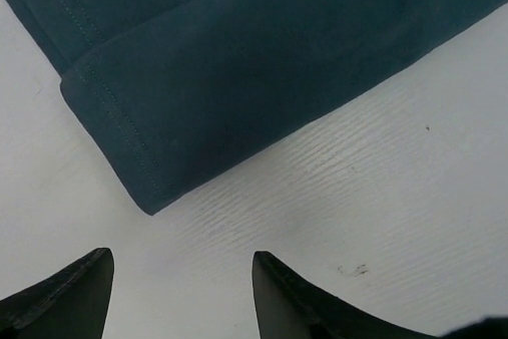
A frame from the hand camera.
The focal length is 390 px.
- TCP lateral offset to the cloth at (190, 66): 0.2 centimetres to the right.
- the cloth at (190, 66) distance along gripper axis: 8.8 centimetres.
